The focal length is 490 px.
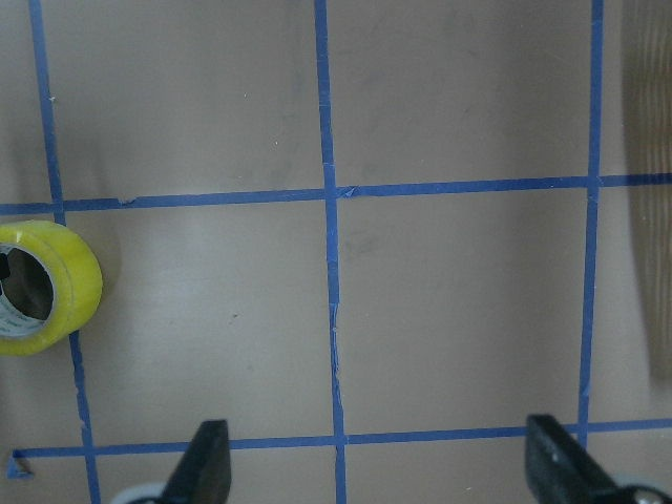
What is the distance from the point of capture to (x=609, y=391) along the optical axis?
1.542ft

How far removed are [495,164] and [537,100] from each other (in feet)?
0.21

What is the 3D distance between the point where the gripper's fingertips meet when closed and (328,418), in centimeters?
33.0

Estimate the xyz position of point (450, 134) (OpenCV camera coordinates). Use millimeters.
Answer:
(96, -101, 429)

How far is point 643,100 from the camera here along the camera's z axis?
1.398 ft

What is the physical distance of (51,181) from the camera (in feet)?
1.42

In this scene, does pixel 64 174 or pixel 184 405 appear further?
pixel 184 405

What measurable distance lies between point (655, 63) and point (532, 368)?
0.966 ft

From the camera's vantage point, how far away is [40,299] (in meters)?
0.45

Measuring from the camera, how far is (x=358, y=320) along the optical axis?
1.495 ft

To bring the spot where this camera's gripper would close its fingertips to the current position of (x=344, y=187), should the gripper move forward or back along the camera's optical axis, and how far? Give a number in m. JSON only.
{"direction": "forward", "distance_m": 0.276}

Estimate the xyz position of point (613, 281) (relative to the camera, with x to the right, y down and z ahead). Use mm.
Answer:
(253, 31, 452)

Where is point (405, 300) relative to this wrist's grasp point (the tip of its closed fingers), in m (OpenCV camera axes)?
(0.048, -0.011, 0.293)

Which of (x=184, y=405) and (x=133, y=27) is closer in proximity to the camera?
(x=133, y=27)

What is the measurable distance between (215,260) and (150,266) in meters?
0.06

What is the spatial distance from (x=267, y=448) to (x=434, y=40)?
409 mm

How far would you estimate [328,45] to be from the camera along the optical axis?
41.6 cm

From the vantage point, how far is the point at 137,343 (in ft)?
1.50

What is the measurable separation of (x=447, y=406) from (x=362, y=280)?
150 millimetres

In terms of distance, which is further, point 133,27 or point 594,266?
point 594,266

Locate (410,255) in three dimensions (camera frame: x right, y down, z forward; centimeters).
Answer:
(6.2, 0.6, 44.6)

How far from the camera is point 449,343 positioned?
46.0cm

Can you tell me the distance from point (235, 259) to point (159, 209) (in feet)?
0.27

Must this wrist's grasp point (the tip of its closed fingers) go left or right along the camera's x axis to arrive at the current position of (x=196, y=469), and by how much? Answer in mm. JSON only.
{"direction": "left", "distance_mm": 46}

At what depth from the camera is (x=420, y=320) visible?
45.6 cm
